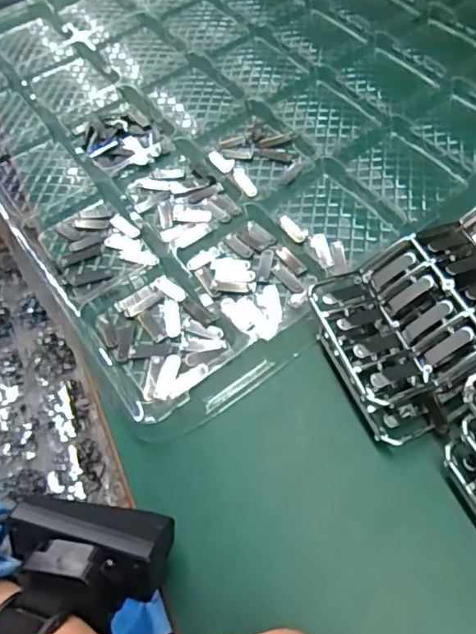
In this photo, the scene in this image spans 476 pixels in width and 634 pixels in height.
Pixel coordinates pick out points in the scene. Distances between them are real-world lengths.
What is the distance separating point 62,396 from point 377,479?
24.44 inches

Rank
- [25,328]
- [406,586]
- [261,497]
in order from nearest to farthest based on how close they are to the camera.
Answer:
[406,586] → [261,497] → [25,328]

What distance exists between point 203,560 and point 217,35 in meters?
0.47

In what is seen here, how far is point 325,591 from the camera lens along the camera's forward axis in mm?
288

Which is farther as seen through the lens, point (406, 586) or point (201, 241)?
point (201, 241)

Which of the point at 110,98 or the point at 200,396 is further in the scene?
the point at 110,98

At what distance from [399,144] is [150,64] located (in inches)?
10.10

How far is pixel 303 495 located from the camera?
308 millimetres

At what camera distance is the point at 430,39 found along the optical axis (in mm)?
506

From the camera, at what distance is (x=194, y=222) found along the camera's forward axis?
0.42m

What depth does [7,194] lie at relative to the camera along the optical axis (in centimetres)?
47.1

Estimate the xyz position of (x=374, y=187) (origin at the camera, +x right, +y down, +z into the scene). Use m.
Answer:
(0.104, -0.099, 0.411)

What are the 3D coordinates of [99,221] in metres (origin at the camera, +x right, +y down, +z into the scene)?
(-0.100, -0.073, 0.434)

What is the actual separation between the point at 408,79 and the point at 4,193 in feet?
1.15

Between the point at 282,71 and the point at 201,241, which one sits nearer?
the point at 201,241

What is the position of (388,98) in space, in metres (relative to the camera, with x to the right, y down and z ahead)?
(0.129, -0.187, 0.455)

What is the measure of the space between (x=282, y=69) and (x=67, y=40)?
226 mm

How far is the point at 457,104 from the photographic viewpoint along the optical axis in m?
0.44

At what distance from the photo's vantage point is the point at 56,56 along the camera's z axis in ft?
1.86

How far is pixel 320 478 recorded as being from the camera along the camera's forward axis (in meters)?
0.31

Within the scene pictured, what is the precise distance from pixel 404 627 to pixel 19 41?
60.7 cm

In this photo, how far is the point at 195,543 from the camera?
1.023ft

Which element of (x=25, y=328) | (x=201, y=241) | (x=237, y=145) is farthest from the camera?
(x=25, y=328)
